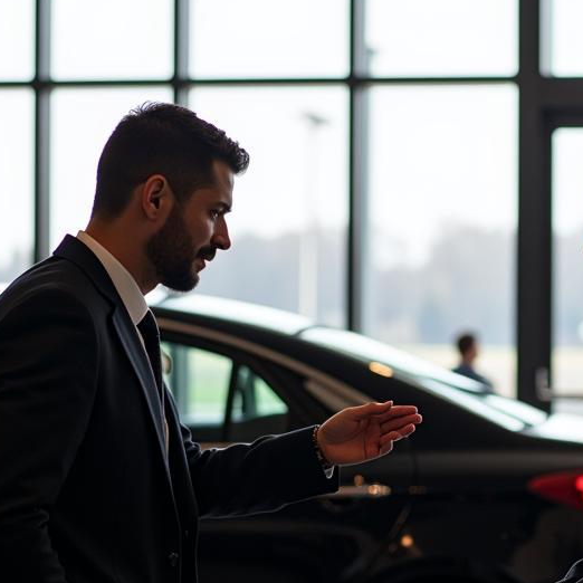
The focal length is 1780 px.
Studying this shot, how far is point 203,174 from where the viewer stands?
272 centimetres

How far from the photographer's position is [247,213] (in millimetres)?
11028

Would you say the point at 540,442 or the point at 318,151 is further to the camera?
the point at 318,151

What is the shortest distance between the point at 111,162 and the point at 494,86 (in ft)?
26.8

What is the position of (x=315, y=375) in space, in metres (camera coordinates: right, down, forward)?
(0.08, 0.27, 5.78)

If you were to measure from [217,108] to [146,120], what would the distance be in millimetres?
8421

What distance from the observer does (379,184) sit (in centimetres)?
1088

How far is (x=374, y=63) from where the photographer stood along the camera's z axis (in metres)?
10.9

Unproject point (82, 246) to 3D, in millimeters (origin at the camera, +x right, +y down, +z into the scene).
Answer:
(-311, -67, 2664)

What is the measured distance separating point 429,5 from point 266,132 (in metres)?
1.25

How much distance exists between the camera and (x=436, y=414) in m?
5.77

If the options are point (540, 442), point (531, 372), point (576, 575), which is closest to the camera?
point (576, 575)

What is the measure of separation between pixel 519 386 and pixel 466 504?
5007mm

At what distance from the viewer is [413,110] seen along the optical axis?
10805mm

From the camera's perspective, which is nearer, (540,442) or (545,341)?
(540,442)

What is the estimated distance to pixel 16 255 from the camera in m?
11.4

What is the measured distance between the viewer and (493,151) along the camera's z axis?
35.1ft

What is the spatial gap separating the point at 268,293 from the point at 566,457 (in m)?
5.54

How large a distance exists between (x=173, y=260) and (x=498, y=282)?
26.7 ft

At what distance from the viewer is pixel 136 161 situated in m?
2.69

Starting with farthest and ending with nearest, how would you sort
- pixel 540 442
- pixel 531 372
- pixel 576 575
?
pixel 531 372, pixel 540 442, pixel 576 575

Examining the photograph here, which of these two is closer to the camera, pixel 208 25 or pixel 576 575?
pixel 576 575

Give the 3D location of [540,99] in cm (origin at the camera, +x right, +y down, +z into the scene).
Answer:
(147, -113, 1054)
